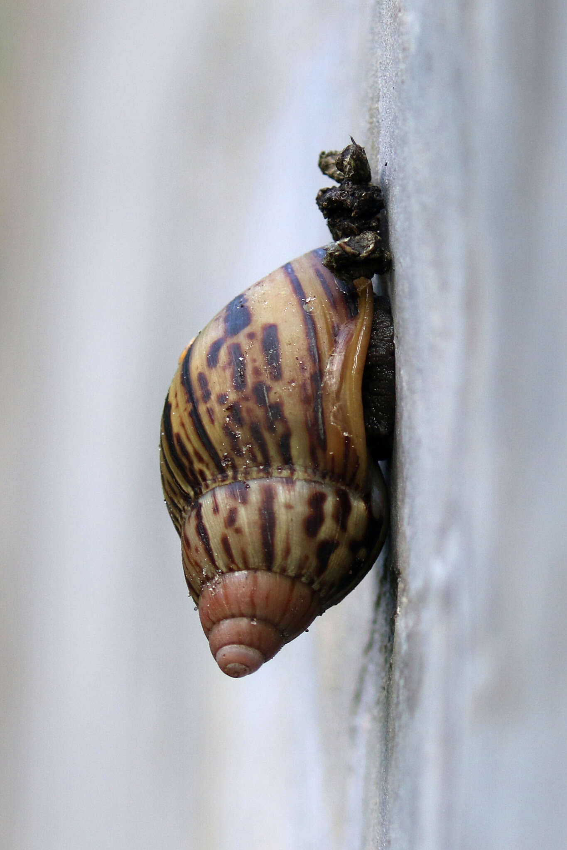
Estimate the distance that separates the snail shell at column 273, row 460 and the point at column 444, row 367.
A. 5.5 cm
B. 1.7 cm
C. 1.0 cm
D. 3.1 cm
D
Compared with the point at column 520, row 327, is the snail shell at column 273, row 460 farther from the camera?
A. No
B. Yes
B
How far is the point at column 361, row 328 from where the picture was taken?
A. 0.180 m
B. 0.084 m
A
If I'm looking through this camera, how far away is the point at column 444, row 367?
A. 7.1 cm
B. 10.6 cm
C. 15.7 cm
C
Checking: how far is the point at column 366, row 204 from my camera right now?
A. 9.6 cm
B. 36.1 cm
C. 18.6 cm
C
